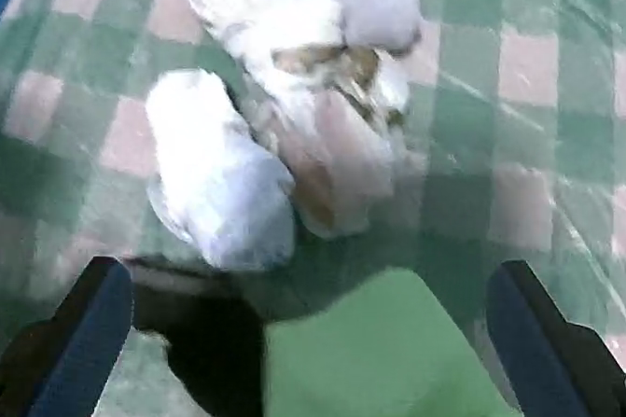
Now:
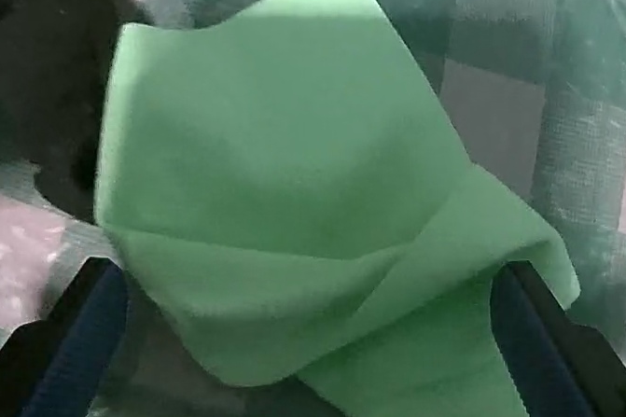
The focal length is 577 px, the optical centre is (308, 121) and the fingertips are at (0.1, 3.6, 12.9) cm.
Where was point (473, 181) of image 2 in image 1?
[502, 403]
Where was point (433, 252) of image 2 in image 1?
out of view
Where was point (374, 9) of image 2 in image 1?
[425, 291]
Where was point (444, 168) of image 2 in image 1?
[483, 396]
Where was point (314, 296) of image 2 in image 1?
out of view
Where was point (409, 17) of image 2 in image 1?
[449, 293]
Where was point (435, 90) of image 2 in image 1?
[470, 343]
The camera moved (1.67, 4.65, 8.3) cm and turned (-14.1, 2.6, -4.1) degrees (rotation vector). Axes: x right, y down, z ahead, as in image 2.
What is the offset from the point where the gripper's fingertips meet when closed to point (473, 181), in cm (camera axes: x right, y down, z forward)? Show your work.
Same point in image 1: (502, 403)
Lens distortion: too large to triangulate
Depth by eye ≈ 12.1 cm
Right of the camera = (x - centre x) * depth / focal length = (473 - 308) * 12.1 / 577 = 3.5 cm
Down from the camera = (y - centre y) * depth / focal length = (181 - 121) * 12.1 / 577 = 1.3 cm
From the fingertips = (right, down, depth) - fingertips = (3.5, 1.3, 12.1) - (0.1, 3.6, 12.9) = (3.4, -2.3, -0.8) cm
Between the fingers? no
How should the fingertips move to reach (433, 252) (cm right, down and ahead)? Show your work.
Same point in image 1: out of view, so can't triangulate
Depth by eye ≈ 11.0 cm
Right of the camera ≈ 2.5 cm
Down from the camera ≈ 2.6 cm
From the fingertips = (right, down, depth) - fingertips = (2.5, 2.6, 11.0) - (0.1, 3.6, 12.9) = (2.4, -1.0, -1.9) cm
Between the fingers? maybe
